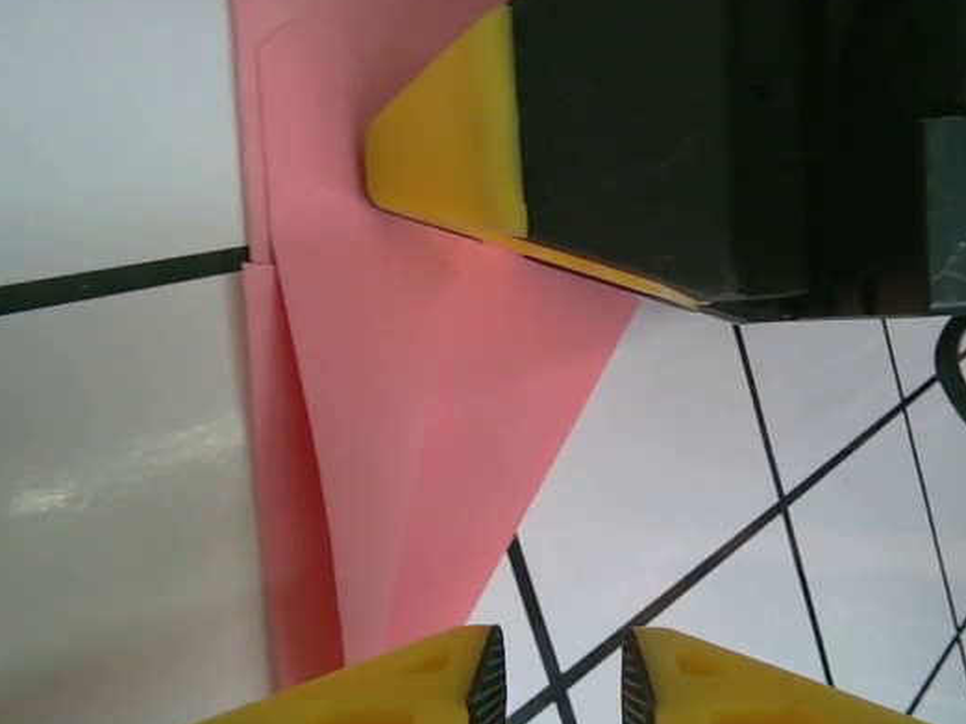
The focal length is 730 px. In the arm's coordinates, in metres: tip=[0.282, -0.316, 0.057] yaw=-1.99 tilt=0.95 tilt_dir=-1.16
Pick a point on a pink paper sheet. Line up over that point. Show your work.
Pink paper sheet: pixel (452, 356)
Where the gripper would land: (371, 623)
Offset right in the image: about 0.015 m
Offset up in the image: about 0.050 m
Image right, in the arm's axes = (cos(yaw), sin(yaw)) = (cos(-1.99), sin(-1.99)) = (-0.407, -0.913)
Image up, in the arm's axes = (-sin(yaw), cos(yaw)) = (0.913, -0.407)
Move = offset right * image right + offset up * image up = 0.015 * (-0.407, -0.913) + 0.050 * (0.913, -0.407) = (0.040, -0.034) m
Goal = tip + move = (0.282, -0.316) + (0.040, -0.034) = (0.322, -0.350) m
Distance to move = sqrt(0.040^2 + (-0.034)^2) = 0.052 m
Lined up before the move (within 0.02 m)? 0.052 >= 0.02, so no
